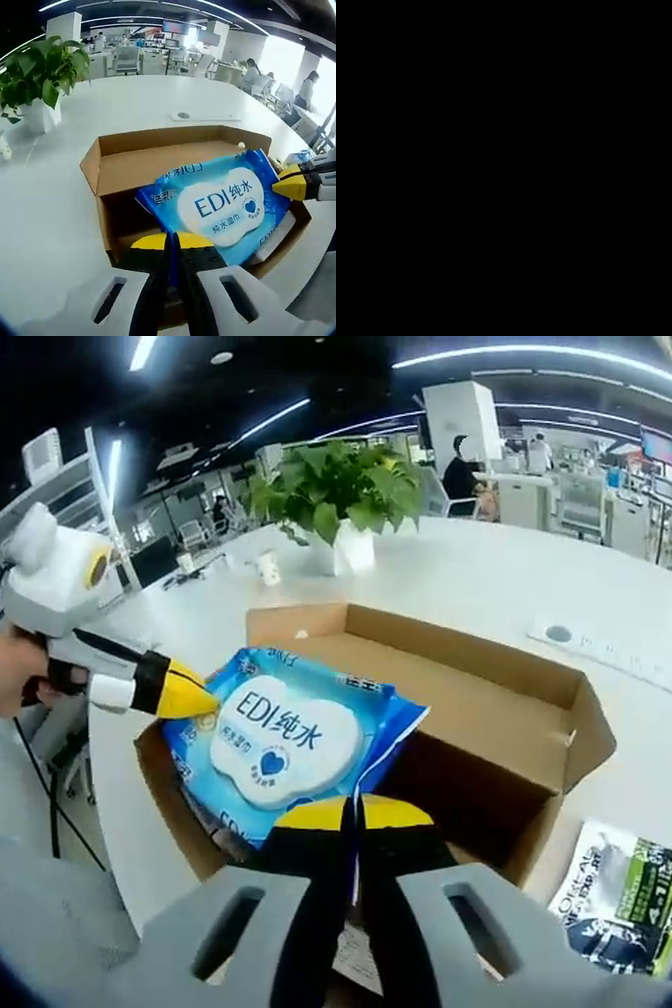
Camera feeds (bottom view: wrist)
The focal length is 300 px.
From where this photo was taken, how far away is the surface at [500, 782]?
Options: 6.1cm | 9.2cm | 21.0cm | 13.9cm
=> 13.9cm
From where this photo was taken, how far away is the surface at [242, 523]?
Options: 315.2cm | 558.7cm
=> 558.7cm
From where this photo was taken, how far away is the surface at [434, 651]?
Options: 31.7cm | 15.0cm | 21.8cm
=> 31.7cm
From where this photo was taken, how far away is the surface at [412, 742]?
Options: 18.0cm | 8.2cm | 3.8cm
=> 18.0cm
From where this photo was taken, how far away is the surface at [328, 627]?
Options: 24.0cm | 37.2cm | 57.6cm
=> 37.2cm
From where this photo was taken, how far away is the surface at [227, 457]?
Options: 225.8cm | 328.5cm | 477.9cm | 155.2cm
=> 477.9cm
